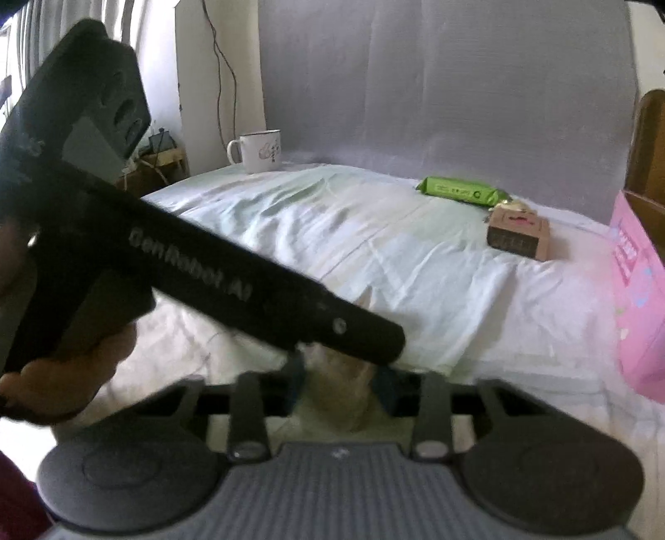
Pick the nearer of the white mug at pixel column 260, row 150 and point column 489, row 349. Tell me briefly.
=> Point column 489, row 349, I think.
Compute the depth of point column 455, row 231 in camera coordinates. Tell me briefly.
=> It's 11.8 inches away.
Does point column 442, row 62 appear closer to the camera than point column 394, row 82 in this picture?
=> Yep
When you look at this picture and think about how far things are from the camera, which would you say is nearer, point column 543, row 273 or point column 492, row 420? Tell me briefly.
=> Point column 492, row 420 is nearer the lens.
